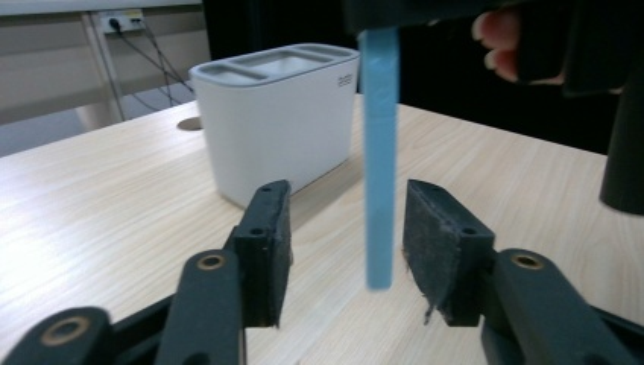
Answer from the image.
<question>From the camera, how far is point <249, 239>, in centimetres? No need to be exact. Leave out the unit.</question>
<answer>7</answer>
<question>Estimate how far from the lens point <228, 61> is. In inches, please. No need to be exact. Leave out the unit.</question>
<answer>11</answer>
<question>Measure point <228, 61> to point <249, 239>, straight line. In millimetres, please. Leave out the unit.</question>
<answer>246</answer>
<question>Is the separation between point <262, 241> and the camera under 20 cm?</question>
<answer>yep</answer>
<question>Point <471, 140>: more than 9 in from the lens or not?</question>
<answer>yep</answer>
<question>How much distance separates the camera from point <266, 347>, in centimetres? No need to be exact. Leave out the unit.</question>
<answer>18</answer>
